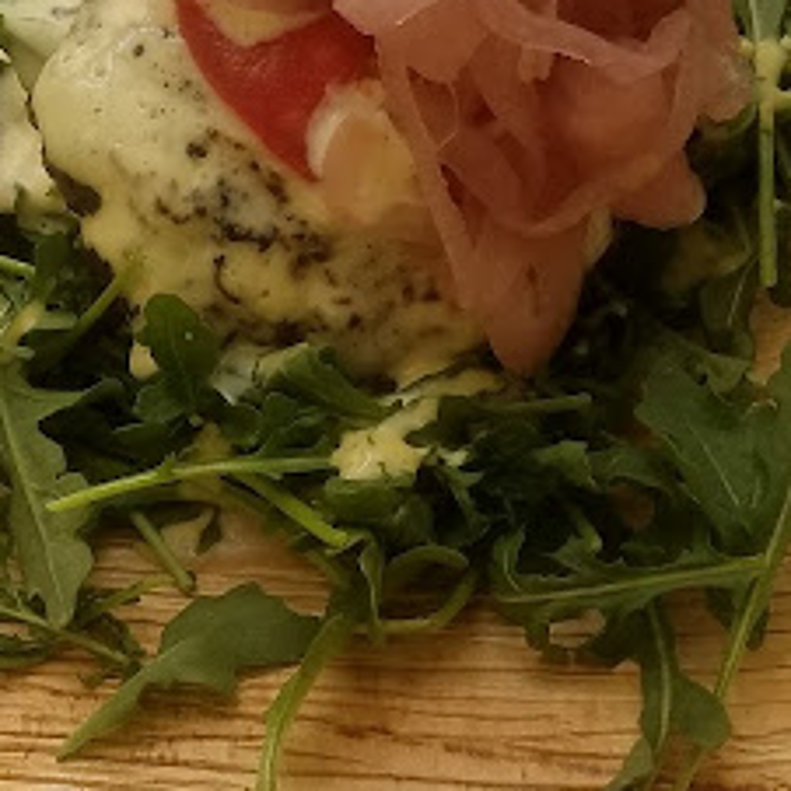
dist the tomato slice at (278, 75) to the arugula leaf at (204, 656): 0.070 metres
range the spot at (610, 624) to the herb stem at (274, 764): 0.043 metres
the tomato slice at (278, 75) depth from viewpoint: 0.389 metres
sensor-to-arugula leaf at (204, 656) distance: 0.388 metres
